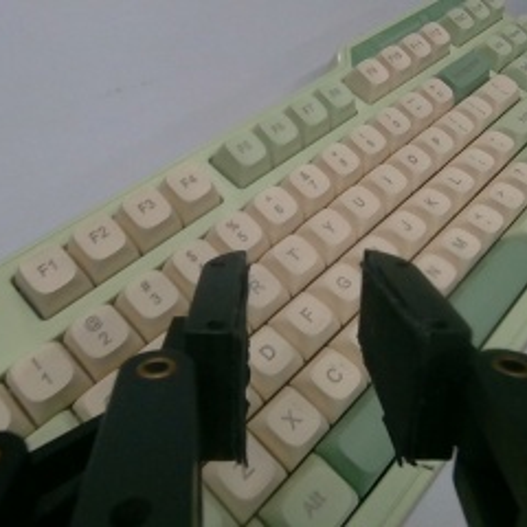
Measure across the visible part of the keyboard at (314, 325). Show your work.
True size ≈ 14.4 cm
Opposite edges: (206, 147), (420, 498)
Apparent size = sqrt((420 - 206)^2 + (498 - 147)^2) = 411 px
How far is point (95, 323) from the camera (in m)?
0.141
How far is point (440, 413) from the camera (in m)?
0.075
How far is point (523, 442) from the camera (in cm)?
5.6
